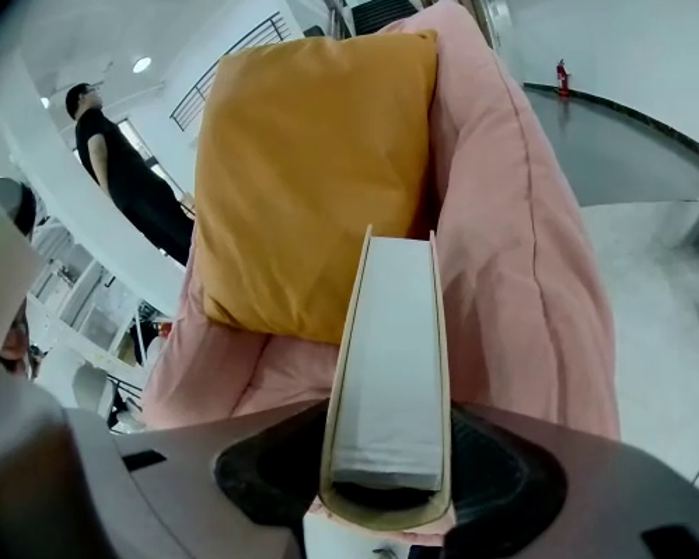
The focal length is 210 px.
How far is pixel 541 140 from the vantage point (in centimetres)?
13.1

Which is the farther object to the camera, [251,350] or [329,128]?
[251,350]

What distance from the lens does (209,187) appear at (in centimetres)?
28.2

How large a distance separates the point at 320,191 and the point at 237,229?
128 mm

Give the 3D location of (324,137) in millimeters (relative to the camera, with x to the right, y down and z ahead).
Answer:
(-35, -169, 236)

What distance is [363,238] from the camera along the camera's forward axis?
0.27 meters

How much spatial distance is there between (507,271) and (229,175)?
34.0cm

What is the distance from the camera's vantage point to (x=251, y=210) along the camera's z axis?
0.907 ft

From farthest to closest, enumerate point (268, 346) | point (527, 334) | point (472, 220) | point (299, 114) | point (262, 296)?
point (268, 346) > point (262, 296) > point (299, 114) > point (472, 220) > point (527, 334)

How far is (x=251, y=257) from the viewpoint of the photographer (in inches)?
11.68

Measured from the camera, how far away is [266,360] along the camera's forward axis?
1.332ft

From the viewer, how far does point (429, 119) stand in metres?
0.24

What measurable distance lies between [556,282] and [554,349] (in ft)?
0.15

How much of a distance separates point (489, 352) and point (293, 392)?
1.164ft

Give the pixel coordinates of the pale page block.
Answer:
[387,362]

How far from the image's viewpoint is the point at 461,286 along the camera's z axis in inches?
5.99

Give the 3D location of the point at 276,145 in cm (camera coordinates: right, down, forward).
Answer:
(-9.5, -16.6, 24.5)

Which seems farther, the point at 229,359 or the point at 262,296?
the point at 229,359
